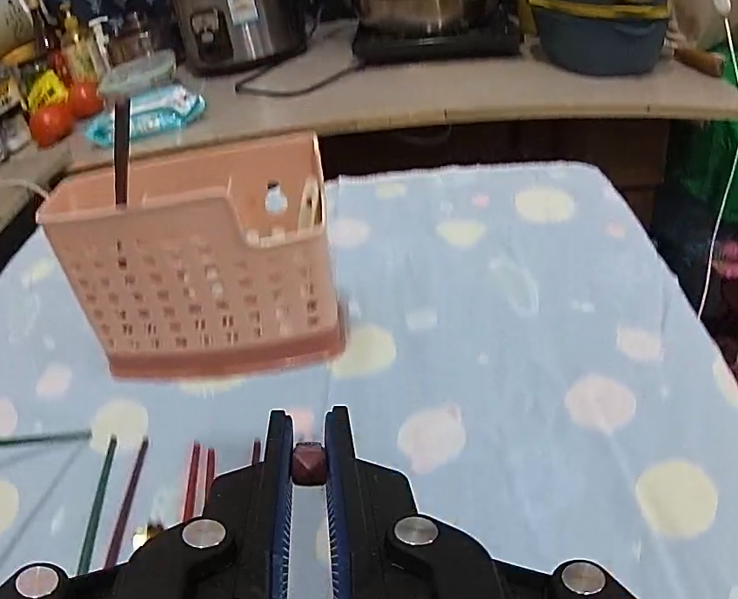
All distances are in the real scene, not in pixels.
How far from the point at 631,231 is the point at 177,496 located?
1.428 ft

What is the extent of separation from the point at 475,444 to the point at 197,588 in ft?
0.86

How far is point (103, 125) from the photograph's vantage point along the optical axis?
737 mm

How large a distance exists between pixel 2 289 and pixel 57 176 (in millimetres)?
288

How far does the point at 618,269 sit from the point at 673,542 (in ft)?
0.79

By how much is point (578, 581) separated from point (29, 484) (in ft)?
1.23

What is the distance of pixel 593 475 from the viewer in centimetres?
28.3

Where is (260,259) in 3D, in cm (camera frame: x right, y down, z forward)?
(-6.6, -2.5, 32.7)

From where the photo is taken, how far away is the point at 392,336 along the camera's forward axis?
39.2 centimetres

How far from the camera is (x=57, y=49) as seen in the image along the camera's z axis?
3.195 ft

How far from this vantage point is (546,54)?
809 millimetres

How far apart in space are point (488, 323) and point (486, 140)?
48.6cm

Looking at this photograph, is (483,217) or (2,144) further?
(2,144)

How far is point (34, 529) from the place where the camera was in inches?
11.16

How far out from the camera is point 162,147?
704 mm

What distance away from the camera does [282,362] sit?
38.0 cm

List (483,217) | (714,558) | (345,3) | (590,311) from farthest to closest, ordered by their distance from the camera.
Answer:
(345,3)
(483,217)
(590,311)
(714,558)

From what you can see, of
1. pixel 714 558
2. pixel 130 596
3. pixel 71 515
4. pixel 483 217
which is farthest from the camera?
pixel 483 217

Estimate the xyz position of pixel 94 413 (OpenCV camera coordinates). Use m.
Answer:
(-0.202, 0.086, 0.357)

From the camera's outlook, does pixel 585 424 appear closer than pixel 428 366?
Yes

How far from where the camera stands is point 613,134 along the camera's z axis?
2.494ft

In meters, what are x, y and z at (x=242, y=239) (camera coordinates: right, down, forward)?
(-0.075, -0.036, 0.315)

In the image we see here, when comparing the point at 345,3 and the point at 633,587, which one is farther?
the point at 345,3
